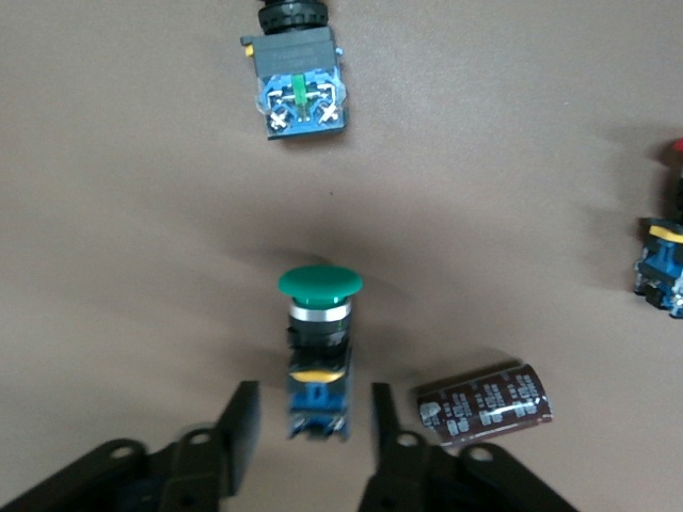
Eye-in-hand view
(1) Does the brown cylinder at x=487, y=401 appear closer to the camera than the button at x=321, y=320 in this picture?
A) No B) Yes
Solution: A
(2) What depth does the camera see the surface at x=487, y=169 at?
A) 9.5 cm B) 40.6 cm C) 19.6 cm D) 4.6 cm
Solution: C
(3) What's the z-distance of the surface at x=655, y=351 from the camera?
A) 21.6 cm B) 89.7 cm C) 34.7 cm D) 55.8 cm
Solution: A
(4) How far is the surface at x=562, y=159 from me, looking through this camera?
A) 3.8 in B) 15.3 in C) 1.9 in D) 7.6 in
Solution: D
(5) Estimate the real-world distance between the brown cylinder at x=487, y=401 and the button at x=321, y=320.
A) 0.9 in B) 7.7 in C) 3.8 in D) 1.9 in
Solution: C
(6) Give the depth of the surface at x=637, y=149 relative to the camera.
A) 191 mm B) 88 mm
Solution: A
